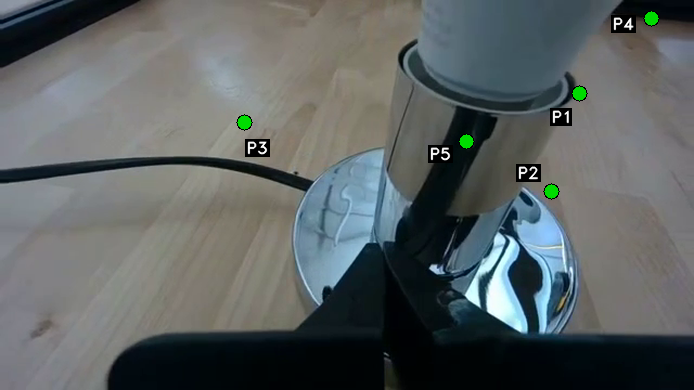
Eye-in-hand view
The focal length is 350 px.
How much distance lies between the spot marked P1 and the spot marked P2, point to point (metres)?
0.113 meters
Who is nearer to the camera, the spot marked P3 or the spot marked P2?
the spot marked P2
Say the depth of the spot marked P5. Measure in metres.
0.070 meters
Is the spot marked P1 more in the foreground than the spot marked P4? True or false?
true
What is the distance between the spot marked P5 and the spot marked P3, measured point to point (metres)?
0.155 meters
